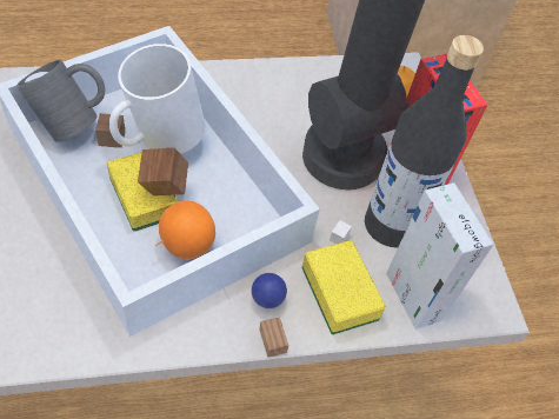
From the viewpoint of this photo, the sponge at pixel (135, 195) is 814 mm away.
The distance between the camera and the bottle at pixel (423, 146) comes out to 700 mm.
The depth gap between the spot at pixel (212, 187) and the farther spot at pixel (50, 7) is 1438 mm.
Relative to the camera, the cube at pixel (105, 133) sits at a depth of 879 mm.
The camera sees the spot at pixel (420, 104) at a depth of 695 mm.
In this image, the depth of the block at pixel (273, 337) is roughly 734 mm.
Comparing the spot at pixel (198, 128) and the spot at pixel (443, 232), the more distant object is the spot at pixel (198, 128).
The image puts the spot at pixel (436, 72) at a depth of 787 mm.
